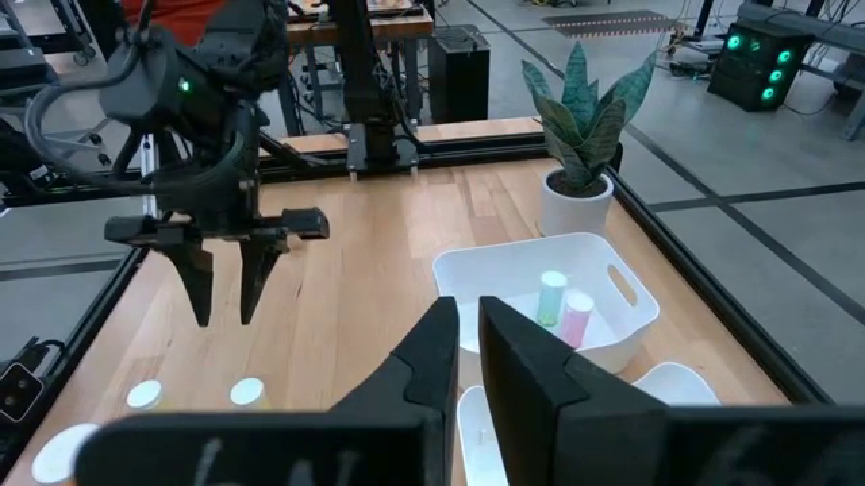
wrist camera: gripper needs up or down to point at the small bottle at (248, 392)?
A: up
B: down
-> B
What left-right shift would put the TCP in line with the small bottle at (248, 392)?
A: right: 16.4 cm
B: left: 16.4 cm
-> B
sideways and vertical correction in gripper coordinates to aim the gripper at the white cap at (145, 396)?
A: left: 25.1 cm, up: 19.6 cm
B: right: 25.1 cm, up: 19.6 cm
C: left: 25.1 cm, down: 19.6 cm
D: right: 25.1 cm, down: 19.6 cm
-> C
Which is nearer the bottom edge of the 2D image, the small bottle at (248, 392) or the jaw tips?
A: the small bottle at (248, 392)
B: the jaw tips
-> A
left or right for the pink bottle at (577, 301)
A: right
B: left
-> A
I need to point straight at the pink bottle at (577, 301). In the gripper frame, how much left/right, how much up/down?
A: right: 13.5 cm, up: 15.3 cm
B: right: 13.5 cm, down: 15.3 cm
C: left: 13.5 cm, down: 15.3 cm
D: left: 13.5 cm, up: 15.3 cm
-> B
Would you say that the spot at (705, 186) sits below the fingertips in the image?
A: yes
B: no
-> B
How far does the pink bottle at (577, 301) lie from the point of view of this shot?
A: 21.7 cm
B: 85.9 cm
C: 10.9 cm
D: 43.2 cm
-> D
